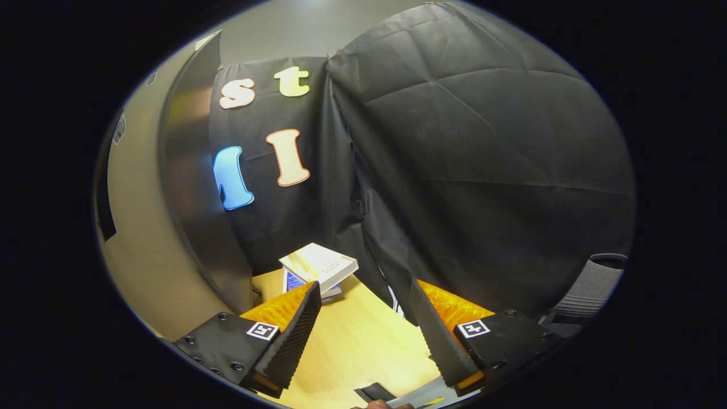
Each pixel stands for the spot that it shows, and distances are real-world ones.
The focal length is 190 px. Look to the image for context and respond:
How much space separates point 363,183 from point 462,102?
2.130ft

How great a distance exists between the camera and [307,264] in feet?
1.86

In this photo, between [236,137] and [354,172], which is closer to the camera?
[236,137]

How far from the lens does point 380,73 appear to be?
21.17 inches

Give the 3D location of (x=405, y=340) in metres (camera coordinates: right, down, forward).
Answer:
(0.097, 0.358, 0.315)

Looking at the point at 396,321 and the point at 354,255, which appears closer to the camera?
the point at 396,321

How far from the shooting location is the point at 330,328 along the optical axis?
38.8 cm

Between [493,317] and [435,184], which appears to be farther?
[435,184]

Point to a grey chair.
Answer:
(590,289)

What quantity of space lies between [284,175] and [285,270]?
48.5cm

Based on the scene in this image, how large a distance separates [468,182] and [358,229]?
25.11 inches

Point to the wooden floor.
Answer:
[352, 346]

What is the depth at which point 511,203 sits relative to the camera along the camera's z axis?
0.37m

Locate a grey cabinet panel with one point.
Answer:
(184,187)

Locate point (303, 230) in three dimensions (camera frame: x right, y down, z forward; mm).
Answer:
(-312, 125, 875)

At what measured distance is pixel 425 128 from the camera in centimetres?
50.6

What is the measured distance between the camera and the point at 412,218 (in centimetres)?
70.9

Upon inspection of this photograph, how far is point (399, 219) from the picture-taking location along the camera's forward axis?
809 millimetres

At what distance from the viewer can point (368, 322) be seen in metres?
0.40

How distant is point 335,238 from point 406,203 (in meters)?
0.47
